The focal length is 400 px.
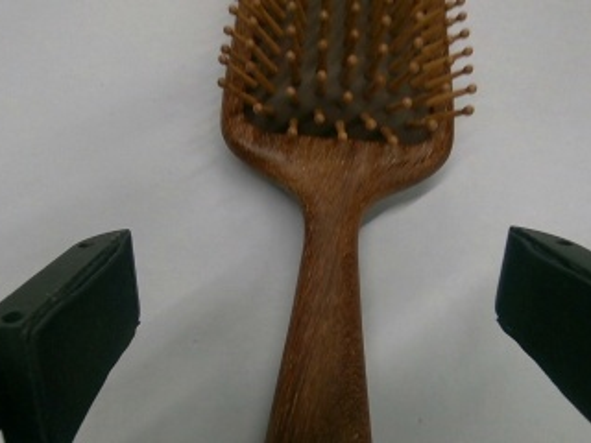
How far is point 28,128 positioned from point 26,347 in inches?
4.93

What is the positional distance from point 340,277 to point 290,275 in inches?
0.78

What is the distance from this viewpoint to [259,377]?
4.86 inches

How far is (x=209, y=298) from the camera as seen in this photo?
5.12 inches

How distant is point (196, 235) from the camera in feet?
0.450

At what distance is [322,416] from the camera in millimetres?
109

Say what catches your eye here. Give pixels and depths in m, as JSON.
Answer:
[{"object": "handle", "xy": [327, 305], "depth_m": 0.118}]

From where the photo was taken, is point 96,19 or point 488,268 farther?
point 96,19

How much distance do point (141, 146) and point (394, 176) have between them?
0.093 m

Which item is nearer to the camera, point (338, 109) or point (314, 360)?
point (314, 360)

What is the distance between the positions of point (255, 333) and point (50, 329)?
0.076 m

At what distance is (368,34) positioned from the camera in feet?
0.457

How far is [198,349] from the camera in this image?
124 mm

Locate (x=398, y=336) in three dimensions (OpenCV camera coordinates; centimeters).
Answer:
(3.3, 3.7, 13.1)

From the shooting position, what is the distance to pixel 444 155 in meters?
0.140

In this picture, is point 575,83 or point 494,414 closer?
point 494,414

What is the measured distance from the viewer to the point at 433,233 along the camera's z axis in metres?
0.144

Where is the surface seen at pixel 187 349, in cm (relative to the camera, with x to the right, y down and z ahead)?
(-3.4, 4.0, 12.4)
